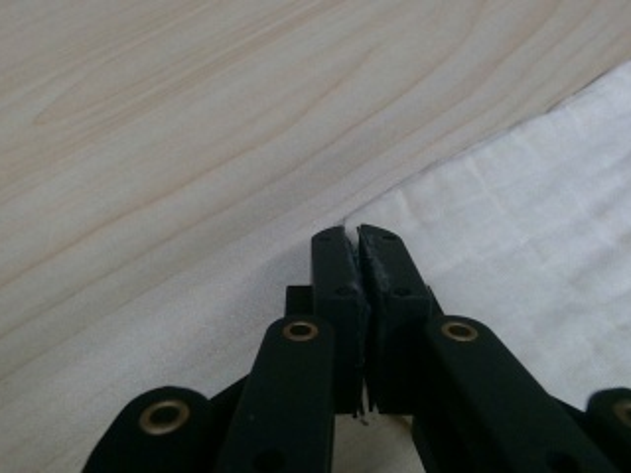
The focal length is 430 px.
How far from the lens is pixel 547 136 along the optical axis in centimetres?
13.2

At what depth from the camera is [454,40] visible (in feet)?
0.49

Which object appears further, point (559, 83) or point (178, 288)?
point (559, 83)

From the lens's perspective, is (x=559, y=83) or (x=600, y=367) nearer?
(x=600, y=367)

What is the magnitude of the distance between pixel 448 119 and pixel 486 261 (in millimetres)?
49

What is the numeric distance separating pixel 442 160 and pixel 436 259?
33mm

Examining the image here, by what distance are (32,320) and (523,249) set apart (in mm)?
134

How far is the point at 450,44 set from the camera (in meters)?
0.15

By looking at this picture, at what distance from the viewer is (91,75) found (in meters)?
0.15

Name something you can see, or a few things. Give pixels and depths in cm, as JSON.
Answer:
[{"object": "cloth", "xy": [588, 227], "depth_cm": 11.9}]

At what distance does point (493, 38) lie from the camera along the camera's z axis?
151 mm

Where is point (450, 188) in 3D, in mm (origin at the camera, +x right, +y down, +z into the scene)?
(40, -14, 125)

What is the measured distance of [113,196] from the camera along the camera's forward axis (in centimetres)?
12.8

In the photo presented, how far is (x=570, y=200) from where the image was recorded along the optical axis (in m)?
0.12

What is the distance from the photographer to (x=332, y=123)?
13.7 cm

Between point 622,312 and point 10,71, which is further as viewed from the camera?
point 10,71

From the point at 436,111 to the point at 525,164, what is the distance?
0.03m

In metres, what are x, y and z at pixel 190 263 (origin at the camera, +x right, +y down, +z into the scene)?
(-0.035, 0.007, 0.118)
